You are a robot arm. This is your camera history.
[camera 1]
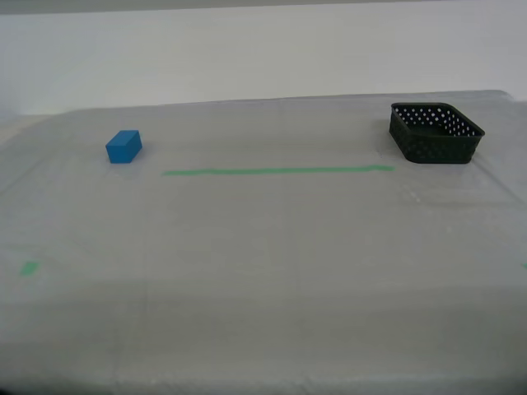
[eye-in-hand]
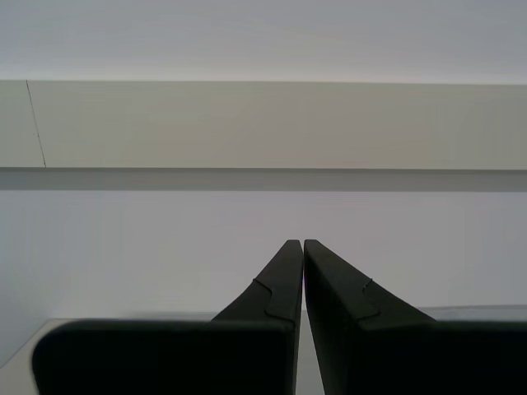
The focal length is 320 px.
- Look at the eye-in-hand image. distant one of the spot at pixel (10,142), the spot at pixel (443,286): spot at pixel (443,286)
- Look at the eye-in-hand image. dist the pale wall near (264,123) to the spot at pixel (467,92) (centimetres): 28
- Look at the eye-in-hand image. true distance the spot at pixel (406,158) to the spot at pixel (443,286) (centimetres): 29
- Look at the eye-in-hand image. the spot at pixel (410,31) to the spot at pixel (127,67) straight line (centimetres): 39
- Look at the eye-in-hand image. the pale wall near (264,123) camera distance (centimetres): 44
